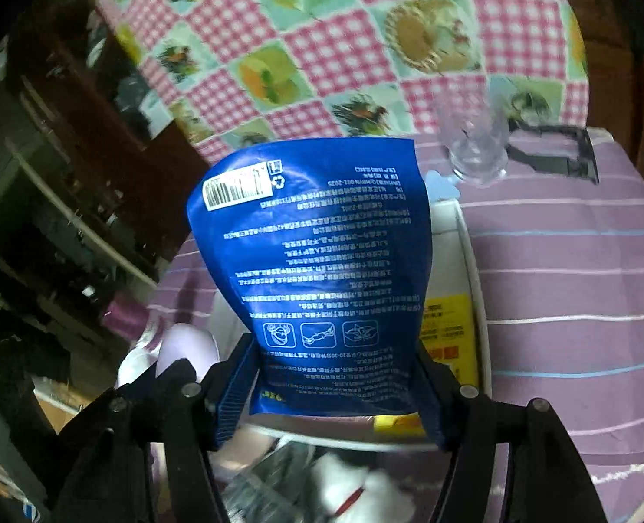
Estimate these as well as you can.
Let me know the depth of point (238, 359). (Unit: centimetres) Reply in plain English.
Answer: The camera sees point (238, 359) at a depth of 9 cm.
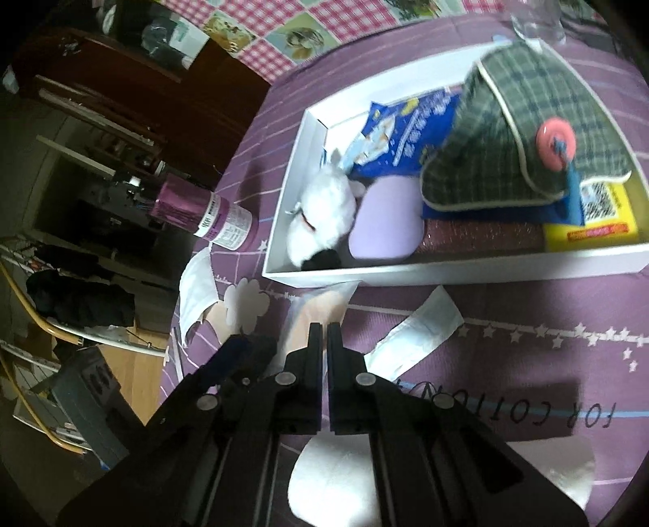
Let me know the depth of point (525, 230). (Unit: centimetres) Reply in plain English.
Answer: The camera sees point (525, 230) at a depth of 10 cm.
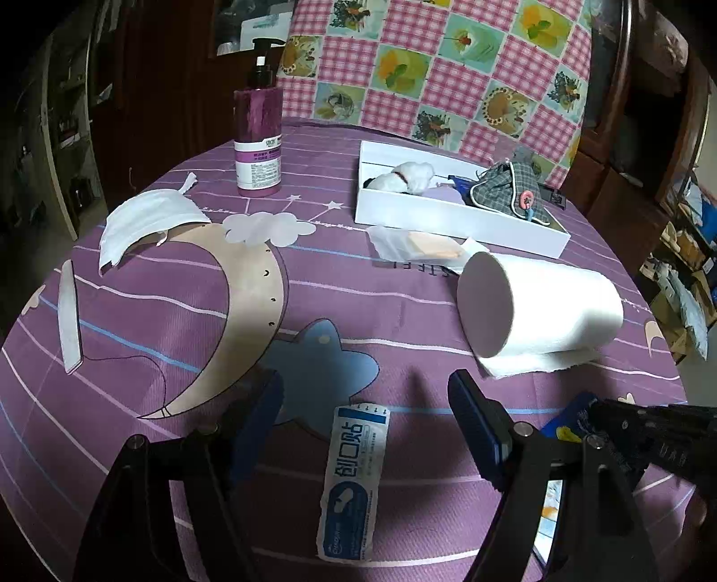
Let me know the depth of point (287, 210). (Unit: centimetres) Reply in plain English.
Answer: The camera sees point (287, 210) at a depth of 27 cm.
